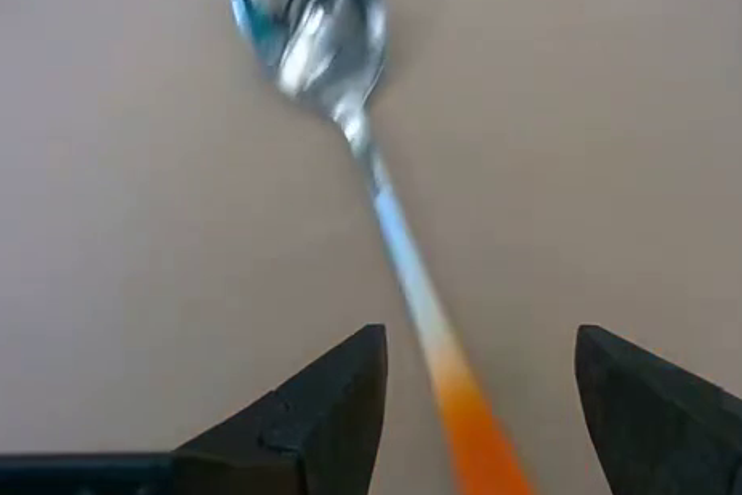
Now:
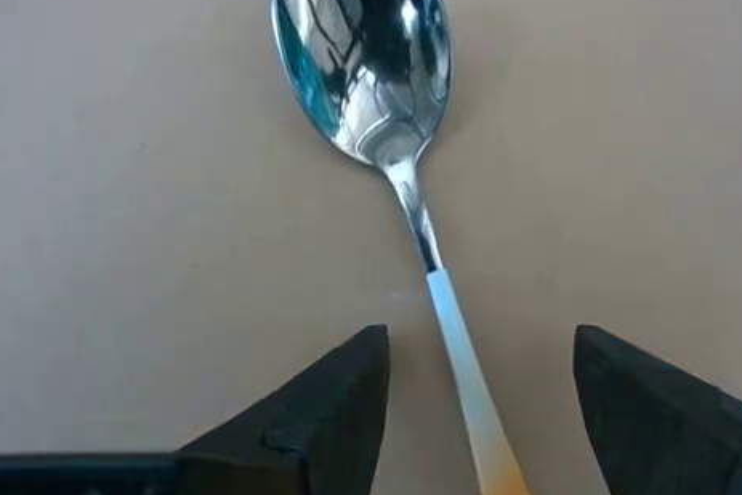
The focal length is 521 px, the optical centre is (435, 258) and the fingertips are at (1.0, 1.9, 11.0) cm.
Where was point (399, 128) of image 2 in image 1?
[342, 76]
